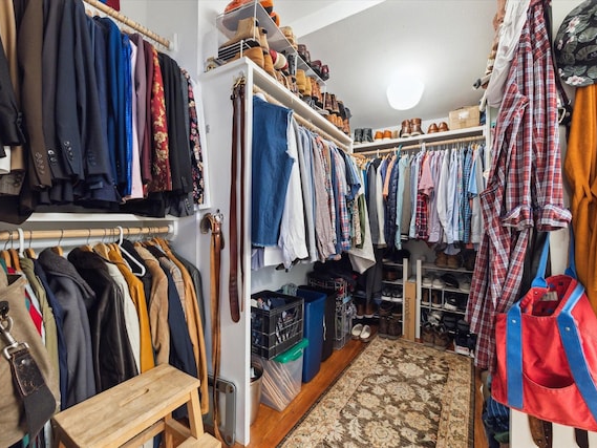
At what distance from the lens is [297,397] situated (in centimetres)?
167

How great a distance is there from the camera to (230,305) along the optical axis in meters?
1.25

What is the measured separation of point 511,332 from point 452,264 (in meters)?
1.91

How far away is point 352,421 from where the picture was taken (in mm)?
1439

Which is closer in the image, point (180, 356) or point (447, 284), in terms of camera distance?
point (180, 356)

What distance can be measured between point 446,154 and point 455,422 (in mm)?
1878

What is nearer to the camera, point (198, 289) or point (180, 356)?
point (180, 356)

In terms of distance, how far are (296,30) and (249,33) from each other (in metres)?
0.89

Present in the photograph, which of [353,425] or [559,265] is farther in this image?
[353,425]

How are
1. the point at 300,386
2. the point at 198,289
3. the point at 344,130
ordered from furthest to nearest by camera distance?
the point at 344,130, the point at 300,386, the point at 198,289

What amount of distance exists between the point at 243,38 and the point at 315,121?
0.76 m

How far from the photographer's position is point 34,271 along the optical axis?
0.87 m

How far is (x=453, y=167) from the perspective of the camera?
2.12 metres

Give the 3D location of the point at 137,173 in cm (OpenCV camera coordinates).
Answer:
(-60, -19, 100)

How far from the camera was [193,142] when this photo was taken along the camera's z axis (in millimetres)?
1279

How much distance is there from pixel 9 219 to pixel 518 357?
4.96 feet

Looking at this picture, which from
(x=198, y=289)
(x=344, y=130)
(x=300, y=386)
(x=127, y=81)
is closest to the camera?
(x=127, y=81)

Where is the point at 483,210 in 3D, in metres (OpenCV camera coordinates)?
(0.64, -0.05, 0.90)

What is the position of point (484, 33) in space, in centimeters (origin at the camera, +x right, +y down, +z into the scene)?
(126, -130, 177)

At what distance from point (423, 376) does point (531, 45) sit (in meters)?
1.96

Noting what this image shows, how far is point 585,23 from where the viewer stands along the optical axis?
0.68m

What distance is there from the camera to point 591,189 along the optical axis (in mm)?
697

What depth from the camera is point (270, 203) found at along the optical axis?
1180mm
